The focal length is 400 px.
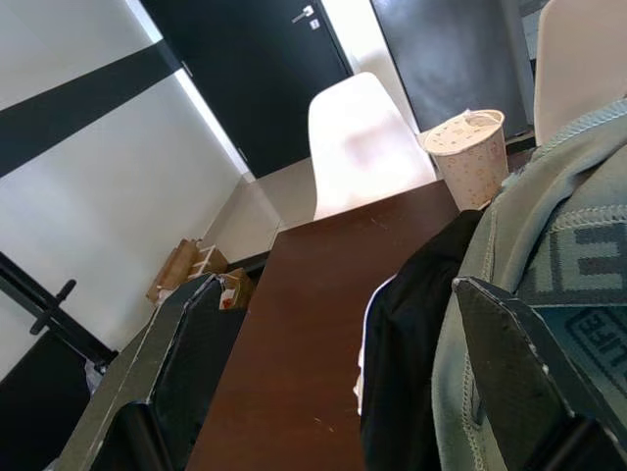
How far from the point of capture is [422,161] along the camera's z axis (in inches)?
36.29

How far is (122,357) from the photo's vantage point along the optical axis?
75 mm

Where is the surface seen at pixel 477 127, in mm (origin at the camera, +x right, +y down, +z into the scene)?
(221, -144, 541)

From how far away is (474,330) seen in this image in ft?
0.333

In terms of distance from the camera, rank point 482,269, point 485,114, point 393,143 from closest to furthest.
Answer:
point 482,269 → point 485,114 → point 393,143

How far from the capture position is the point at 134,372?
7.0 centimetres

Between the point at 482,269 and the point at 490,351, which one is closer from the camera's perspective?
the point at 490,351

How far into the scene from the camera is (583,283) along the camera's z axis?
112mm

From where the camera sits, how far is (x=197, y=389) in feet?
0.269

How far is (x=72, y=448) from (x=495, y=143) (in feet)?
1.822

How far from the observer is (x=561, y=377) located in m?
0.069

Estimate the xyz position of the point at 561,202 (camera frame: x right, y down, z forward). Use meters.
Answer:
(0.075, -0.009, 0.120)

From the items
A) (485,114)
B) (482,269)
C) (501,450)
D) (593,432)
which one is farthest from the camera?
(485,114)

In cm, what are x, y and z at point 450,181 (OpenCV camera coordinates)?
(19.4, -7.5, 57.3)

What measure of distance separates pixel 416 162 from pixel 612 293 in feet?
2.781

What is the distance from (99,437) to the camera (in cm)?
6.1

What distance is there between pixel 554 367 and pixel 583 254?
0.057 meters

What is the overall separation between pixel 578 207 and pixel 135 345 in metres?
0.122

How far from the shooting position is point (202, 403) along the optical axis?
0.276 feet

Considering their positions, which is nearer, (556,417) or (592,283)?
(556,417)

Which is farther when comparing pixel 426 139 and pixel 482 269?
pixel 426 139

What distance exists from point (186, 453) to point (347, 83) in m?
0.970

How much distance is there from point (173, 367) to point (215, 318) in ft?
0.081
